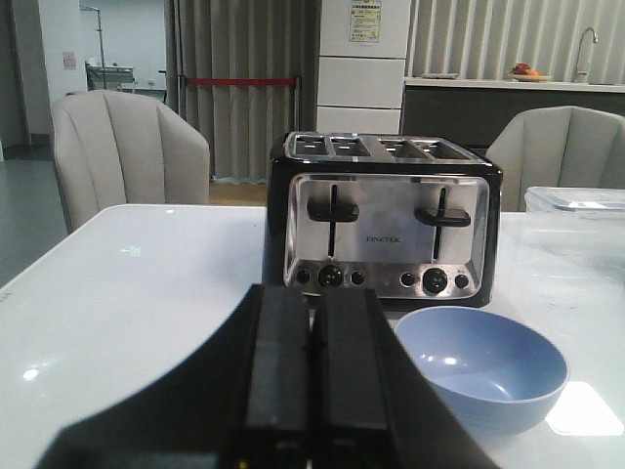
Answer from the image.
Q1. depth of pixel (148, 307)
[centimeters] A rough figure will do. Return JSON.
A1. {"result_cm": 54}

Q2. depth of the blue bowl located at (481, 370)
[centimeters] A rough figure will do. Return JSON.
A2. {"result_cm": 43}

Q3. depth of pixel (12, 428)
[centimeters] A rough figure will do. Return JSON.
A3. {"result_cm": 36}

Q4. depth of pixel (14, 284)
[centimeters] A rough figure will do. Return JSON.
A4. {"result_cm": 58}

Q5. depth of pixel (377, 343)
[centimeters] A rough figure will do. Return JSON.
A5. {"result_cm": 9}

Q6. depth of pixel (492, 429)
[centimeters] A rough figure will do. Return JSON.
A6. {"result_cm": 34}

